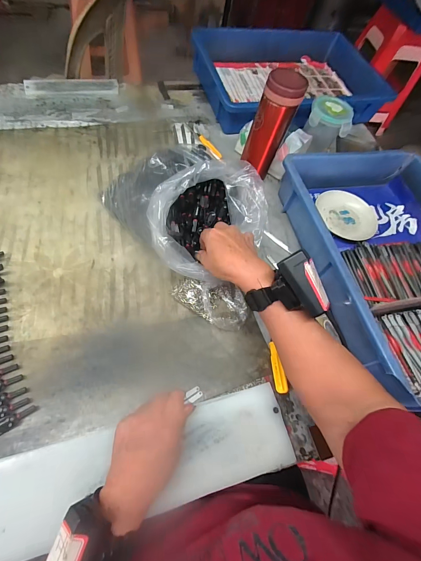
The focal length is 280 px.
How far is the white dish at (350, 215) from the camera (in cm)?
53.1
